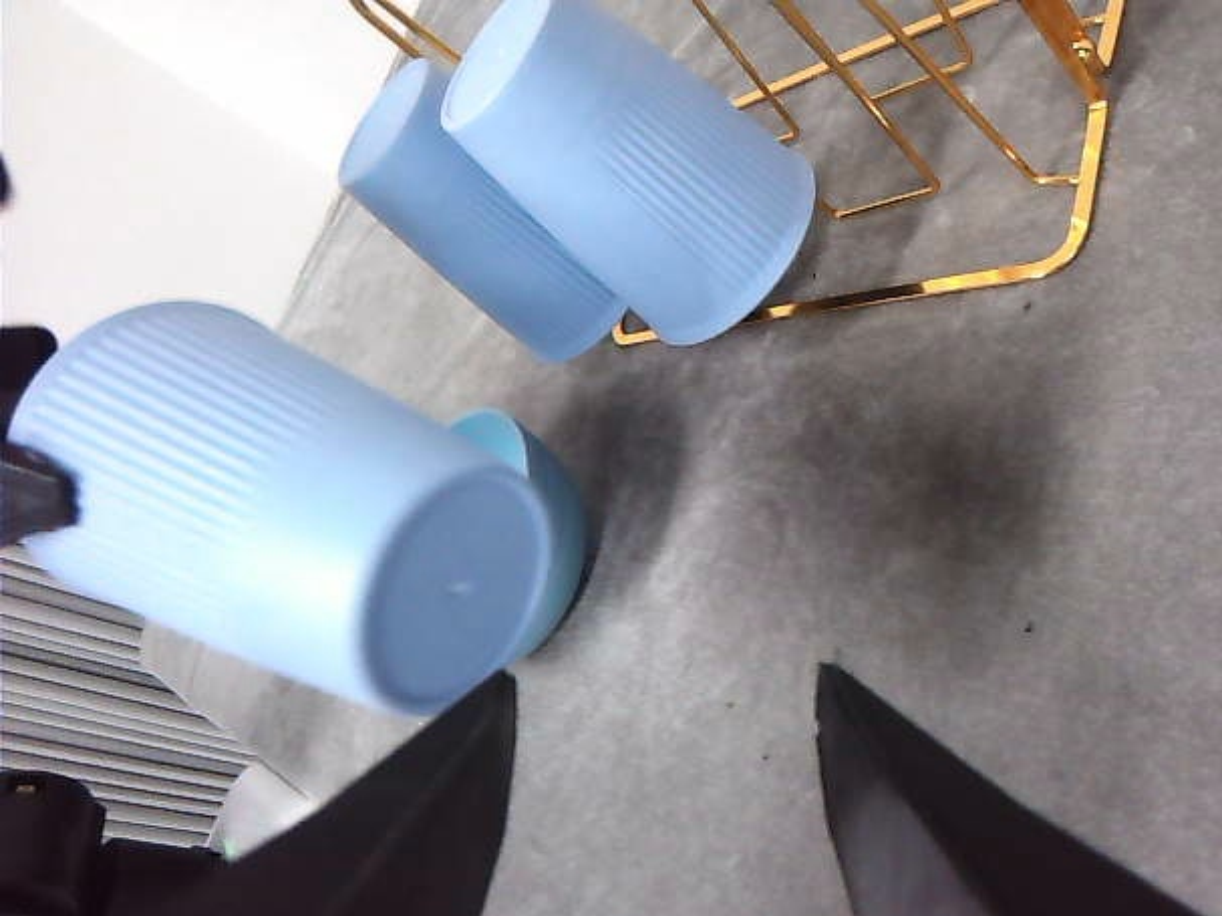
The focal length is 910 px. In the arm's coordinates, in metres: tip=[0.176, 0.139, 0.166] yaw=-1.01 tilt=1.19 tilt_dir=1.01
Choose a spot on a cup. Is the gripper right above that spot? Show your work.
Cup: at (405, 170)
Spot straight below the gripper: (1139, 878)
Offset right in the image ≈ -0.124 m
Offset up in the image ≈ 0.230 m
Image right, in the arm's axes = (cos(yaw), sin(yaw)) = (cos(-1.01), sin(-1.01)) = (0.532, -0.847)
Image up, in the arm's axes = (-sin(yaw), cos(yaw)) = (0.847, 0.532)
Move = offset right × image right + offset up × image up = -0.124 × (0.532, -0.847) + 0.230 × (0.847, 0.532) = (0.129, 0.227) m
Goal = tip + move = (0.176, 0.139) + (0.129, 0.227) = (0.305, 0.366) m
Distance to move = √(0.129² + 0.227²) = 0.261 m
Lined up (within 0.02 m)? 0.261 ≥ 0.02, so no
